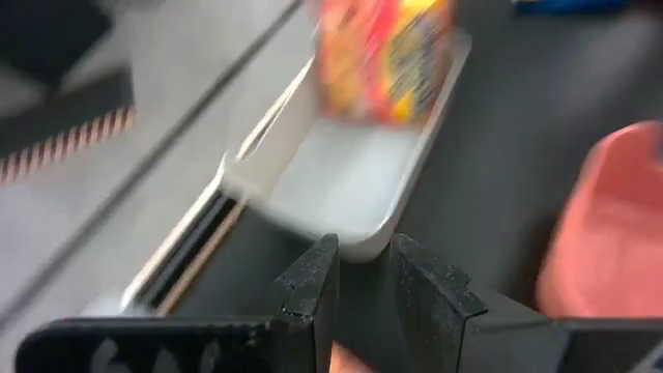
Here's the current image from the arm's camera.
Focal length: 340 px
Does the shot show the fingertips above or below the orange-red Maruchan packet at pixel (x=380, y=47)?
below
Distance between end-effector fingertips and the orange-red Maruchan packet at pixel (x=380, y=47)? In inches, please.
8.7 inches
